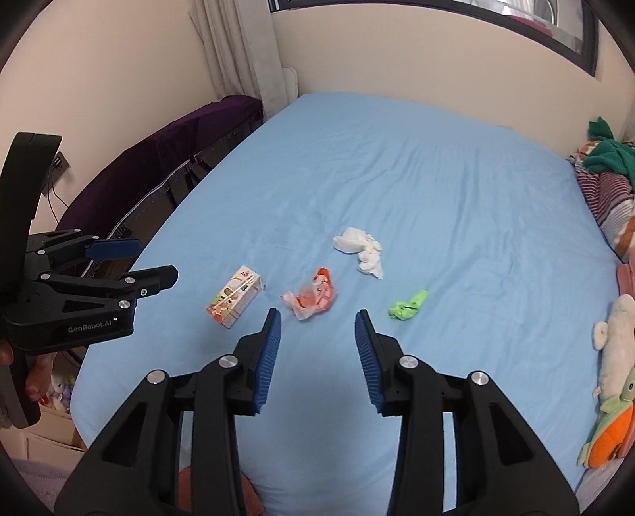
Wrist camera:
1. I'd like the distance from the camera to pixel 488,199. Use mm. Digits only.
513
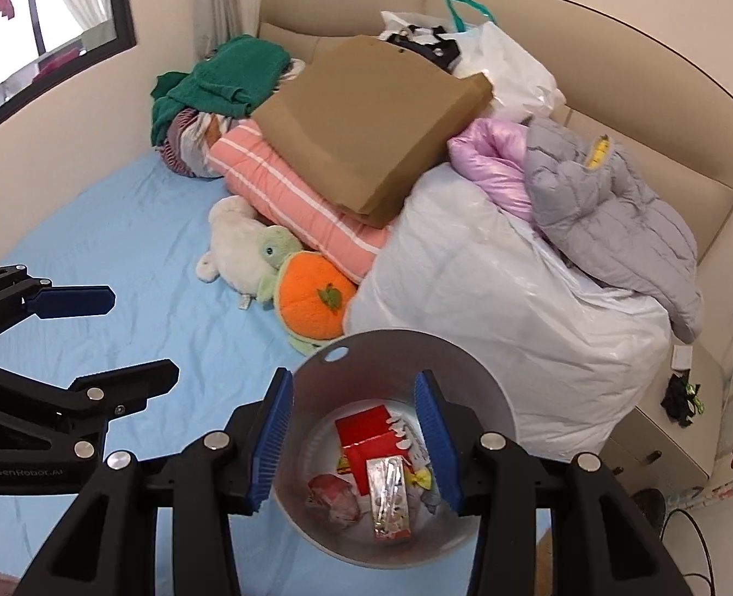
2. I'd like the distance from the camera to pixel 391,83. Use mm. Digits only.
497
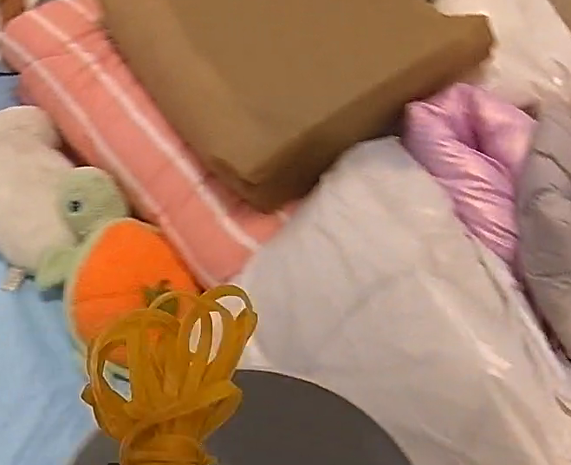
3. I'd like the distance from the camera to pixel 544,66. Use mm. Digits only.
569
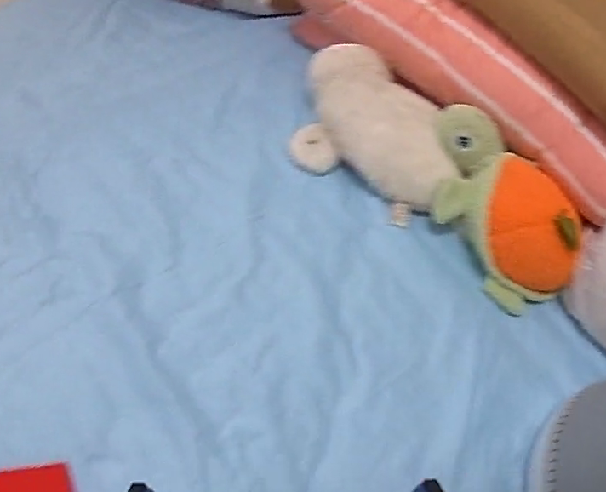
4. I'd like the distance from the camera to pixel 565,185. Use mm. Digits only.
574
